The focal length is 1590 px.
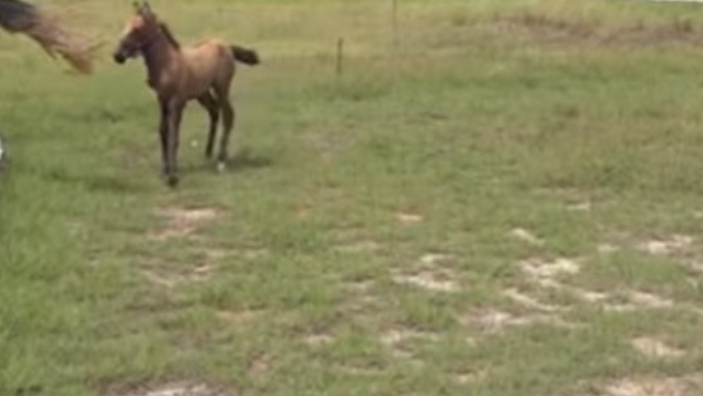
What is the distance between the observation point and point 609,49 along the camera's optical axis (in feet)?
89.2

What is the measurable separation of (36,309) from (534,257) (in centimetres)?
302

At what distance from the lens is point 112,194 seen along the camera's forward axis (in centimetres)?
1072

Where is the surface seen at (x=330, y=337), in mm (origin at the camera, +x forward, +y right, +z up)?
(6778, -91, -592)

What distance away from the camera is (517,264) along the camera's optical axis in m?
8.55

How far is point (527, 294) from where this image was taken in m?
7.81

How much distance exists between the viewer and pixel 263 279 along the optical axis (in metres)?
7.92

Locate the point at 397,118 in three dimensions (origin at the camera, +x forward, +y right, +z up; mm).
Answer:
(16205, 462, 813)

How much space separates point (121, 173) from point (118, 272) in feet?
12.5

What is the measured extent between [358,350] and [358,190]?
4681 millimetres

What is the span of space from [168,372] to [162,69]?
5405mm

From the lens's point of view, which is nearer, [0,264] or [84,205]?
[0,264]

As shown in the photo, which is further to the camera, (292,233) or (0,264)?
(292,233)

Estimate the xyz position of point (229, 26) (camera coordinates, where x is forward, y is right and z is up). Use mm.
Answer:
(32610, -2501, 3514)

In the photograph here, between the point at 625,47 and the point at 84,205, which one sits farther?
the point at 625,47

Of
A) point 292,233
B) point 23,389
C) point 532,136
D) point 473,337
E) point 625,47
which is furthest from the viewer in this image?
point 625,47

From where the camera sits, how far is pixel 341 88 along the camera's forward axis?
1881 centimetres

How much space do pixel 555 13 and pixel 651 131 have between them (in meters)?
18.8

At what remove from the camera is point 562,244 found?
360 inches

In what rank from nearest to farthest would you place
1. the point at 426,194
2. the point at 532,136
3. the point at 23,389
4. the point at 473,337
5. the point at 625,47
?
the point at 23,389, the point at 473,337, the point at 426,194, the point at 532,136, the point at 625,47

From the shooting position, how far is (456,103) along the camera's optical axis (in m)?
17.6

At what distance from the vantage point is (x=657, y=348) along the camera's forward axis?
6713mm

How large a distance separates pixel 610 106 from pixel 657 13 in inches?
668
